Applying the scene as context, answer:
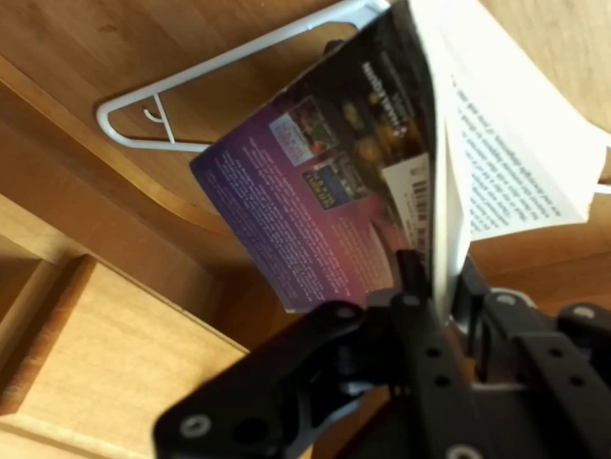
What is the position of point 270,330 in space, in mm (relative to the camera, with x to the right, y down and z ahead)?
(-32, 94, 440)

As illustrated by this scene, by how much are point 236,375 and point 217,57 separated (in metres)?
0.271

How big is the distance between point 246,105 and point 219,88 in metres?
0.022

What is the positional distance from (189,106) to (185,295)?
20.4cm

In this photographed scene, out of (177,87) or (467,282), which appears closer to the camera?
(467,282)

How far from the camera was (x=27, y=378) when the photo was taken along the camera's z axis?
210mm

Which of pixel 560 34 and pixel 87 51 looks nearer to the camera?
pixel 560 34

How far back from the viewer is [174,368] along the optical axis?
10.43 inches

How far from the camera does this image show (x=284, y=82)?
0.328 m

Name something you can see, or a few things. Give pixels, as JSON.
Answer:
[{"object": "white plastic hanger", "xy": [220, 60]}]

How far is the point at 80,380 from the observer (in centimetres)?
22.6

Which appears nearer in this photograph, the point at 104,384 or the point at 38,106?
the point at 104,384

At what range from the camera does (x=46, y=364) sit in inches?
8.53

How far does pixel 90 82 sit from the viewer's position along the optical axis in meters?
0.363

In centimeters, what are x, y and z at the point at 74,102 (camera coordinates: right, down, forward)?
(-17.8, -9.9, 38.0)

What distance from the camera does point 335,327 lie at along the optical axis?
0.113 m

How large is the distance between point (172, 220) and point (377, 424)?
396 mm

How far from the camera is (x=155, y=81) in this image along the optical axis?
34.9 cm
